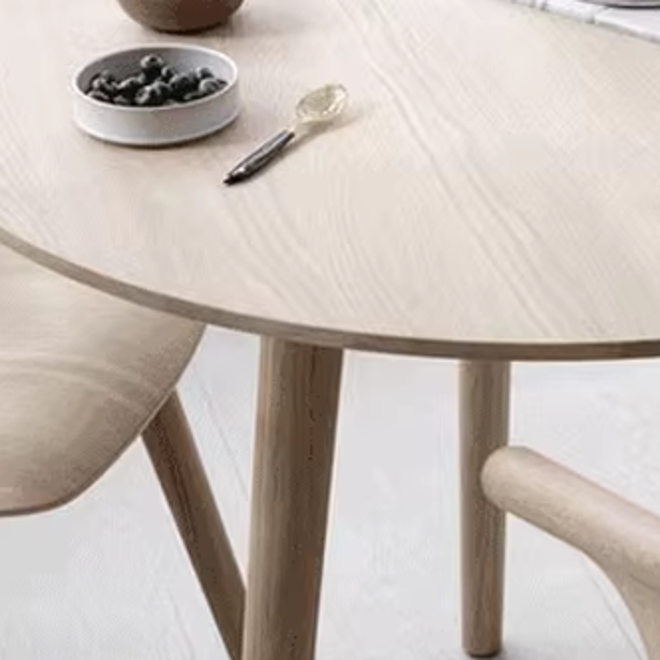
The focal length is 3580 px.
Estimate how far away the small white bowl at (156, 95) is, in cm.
243.9
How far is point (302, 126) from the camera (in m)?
2.465
